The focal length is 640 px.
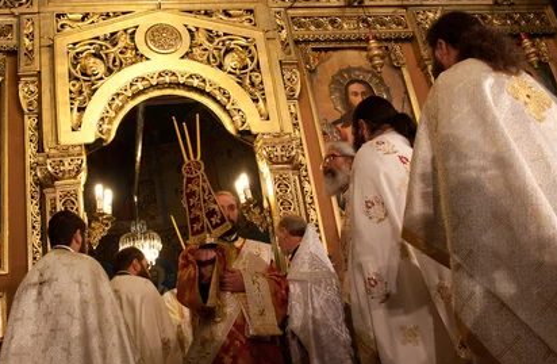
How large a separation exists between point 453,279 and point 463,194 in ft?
0.96

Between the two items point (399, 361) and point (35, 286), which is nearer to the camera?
point (399, 361)

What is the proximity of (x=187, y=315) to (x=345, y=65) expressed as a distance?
10.2ft

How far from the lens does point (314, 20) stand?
6.90m

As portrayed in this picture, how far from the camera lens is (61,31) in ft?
20.0

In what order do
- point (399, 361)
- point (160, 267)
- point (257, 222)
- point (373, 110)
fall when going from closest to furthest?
point (399, 361) → point (373, 110) → point (257, 222) → point (160, 267)

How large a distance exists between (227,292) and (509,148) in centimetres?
238

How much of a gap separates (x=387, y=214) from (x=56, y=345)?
1955 millimetres

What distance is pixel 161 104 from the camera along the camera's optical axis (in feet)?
22.8

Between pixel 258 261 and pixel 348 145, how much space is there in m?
1.04

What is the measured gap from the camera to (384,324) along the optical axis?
3059 mm

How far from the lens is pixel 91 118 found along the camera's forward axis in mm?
5728

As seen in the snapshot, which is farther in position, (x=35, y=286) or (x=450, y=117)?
(x=35, y=286)

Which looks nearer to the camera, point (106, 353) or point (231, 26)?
point (106, 353)

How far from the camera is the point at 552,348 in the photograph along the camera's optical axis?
80.4 inches

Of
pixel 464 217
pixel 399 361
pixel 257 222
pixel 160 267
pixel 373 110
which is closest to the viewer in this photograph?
pixel 464 217

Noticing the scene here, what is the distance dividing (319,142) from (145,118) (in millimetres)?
2112

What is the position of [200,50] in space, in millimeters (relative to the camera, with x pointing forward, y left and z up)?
(6353, 783, 1321)

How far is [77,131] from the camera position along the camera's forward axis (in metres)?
5.64

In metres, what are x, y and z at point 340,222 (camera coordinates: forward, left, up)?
(5.88, -0.56, -0.37)

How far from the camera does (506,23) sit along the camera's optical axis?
741 cm

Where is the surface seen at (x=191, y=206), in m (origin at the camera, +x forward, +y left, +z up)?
(4.16, 0.57, -0.16)

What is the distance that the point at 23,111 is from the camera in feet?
18.8
